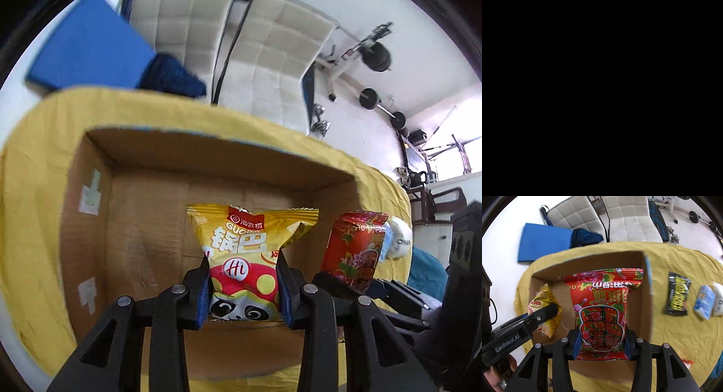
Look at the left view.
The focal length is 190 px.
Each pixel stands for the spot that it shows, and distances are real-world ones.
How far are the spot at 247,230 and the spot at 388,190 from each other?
51.8 cm
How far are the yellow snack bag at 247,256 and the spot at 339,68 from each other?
220.3 cm
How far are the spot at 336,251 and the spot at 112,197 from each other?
28.9 cm
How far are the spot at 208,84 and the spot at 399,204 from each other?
85.7 cm
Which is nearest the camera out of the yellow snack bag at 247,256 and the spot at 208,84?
the yellow snack bag at 247,256
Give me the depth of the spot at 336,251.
14.1 cm
